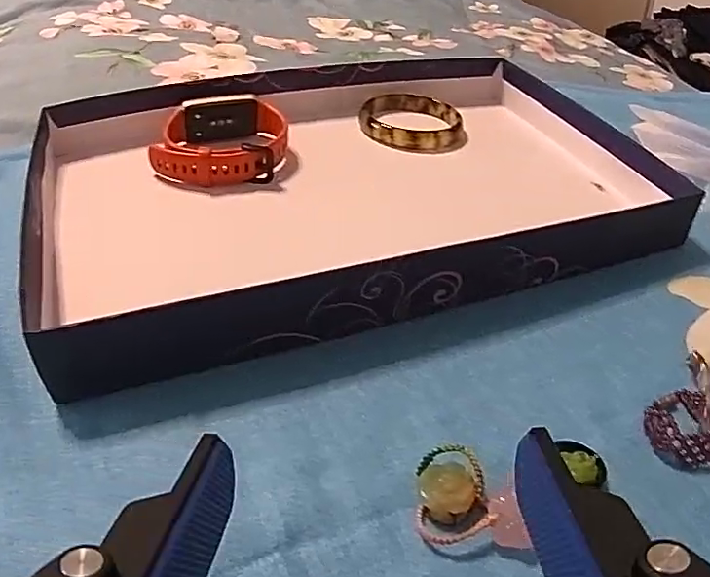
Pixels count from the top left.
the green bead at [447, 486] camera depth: 15.7cm
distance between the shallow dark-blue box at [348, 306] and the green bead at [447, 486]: 7.2cm
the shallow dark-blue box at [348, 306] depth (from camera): 20.3cm
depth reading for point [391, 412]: 18.8cm
